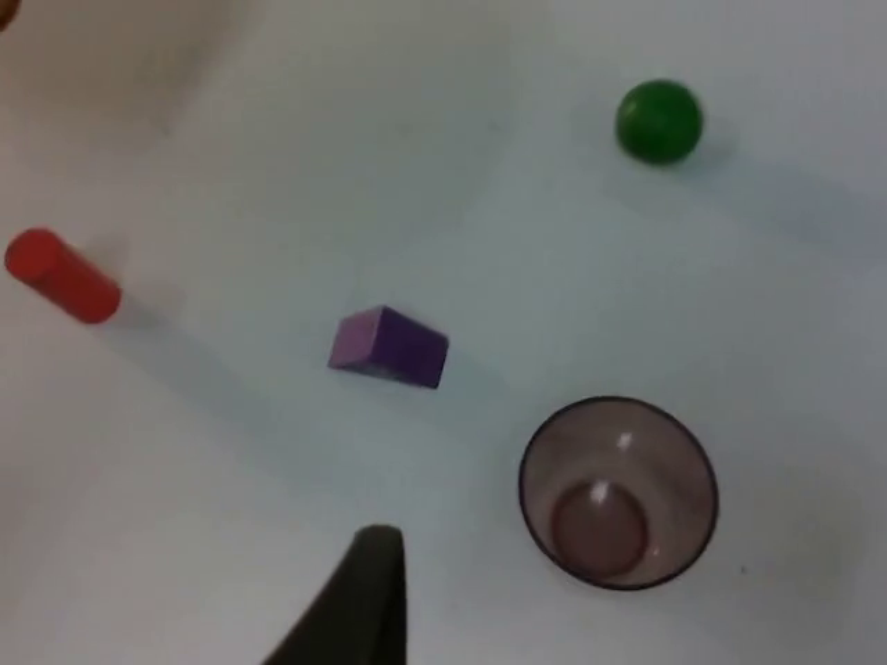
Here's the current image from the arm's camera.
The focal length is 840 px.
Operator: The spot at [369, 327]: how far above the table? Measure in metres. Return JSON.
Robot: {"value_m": 0.026}
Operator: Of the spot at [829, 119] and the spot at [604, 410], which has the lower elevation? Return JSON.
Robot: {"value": "spot at [829, 119]"}
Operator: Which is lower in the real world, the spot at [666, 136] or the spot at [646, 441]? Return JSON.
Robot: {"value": "spot at [666, 136]"}
